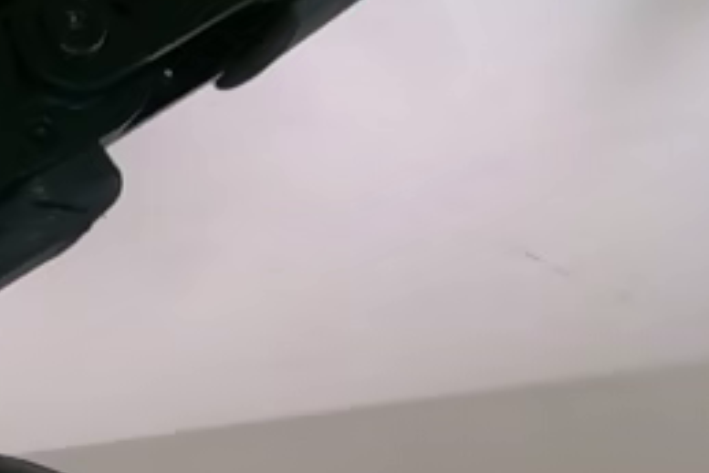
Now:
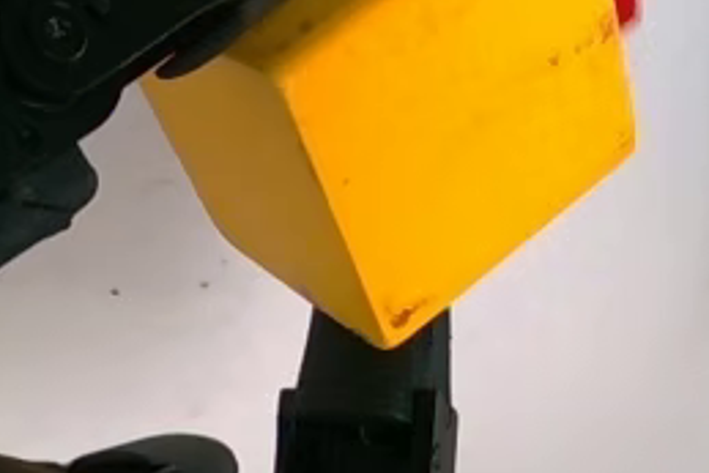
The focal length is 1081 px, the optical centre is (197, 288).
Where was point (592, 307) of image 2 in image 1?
[518, 18]
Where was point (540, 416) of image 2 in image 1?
[458, 130]
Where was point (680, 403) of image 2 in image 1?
[598, 147]
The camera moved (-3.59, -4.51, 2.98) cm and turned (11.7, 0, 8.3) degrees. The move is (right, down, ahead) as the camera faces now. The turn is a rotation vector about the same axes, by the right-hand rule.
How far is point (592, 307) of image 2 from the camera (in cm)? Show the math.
Same point in image 1: (518, 18)
Lens distortion: small
Corrected for the turn = (518, 18) rotated by (-11.7, 0, -8.3) degrees = (482, 202)
Parallax in x = 482 − 592 = -110 px
Pixels from centre = 482 − 197 = 285 px
Depth = (focal length × move right − pixels from centre × move ahead) ÷ parallax = (1081 × (-3.59) − 285 × 2.98) ÷ (-110) = (-3880.79 − 849.3) ÷ (-110) = -4730.09 ÷ (-110) = 43.0 cm
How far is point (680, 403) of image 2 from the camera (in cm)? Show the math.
Same point in image 1: (598, 147)
Lens distortion: small
Corrected for the turn = (598, 147) rotated by (-11.7, 0, -8.3) degrees = (585, 312)
Parallax in x = 585 − 680 = -95 px
Pixels from centre = 585 − 197 = 388 px
Depth = (focal length × move right − pixels from centre × move ahead) ÷ parallax = (1081 × (-3.59) − 388 × 2.98) ÷ (-95) = (-3880.79 − 1156.24) ÷ (-95) = -5037.03 ÷ (-95) = 53.0 cm
